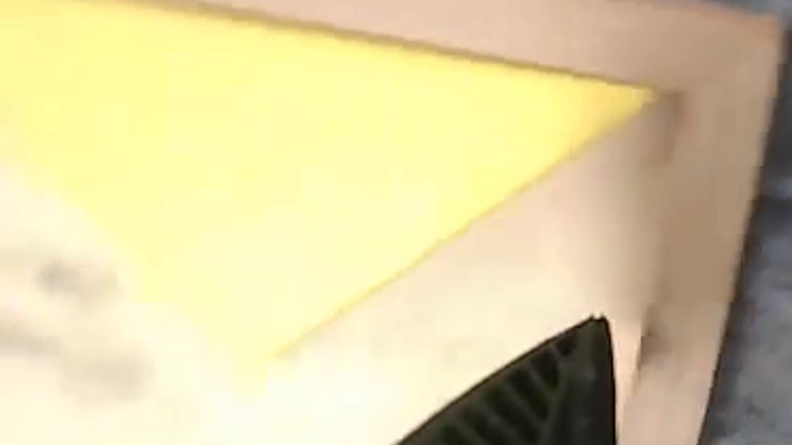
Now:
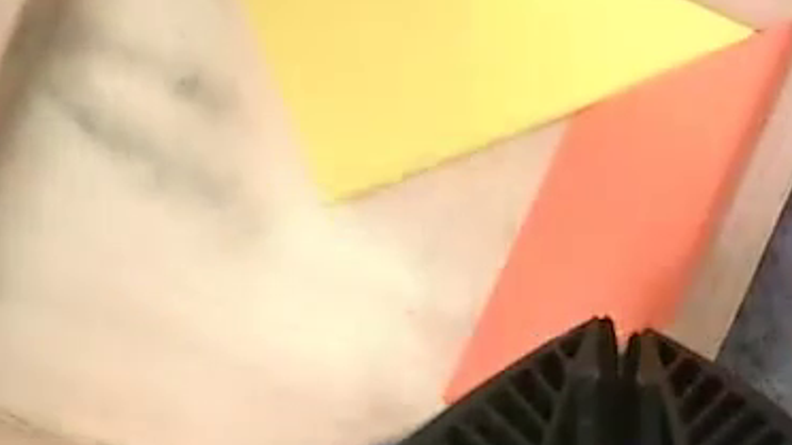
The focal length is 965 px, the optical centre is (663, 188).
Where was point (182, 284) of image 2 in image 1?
out of view
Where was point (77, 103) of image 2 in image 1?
out of view
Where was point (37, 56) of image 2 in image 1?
out of view
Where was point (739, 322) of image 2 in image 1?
[721, 381]
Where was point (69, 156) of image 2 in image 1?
out of view
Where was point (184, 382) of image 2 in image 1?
out of view
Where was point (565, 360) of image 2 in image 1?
on the gripper
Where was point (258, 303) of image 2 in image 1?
out of view
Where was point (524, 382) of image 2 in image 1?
on the gripper
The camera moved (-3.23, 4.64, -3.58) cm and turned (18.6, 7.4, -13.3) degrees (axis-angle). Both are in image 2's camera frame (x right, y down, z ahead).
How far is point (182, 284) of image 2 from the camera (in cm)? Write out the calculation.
Match in image 1: out of view, so can't triangulate
Depth ≈ 15.0 cm
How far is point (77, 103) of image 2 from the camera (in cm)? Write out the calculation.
Match in image 1: out of view, so can't triangulate
Depth ≈ 14.9 cm
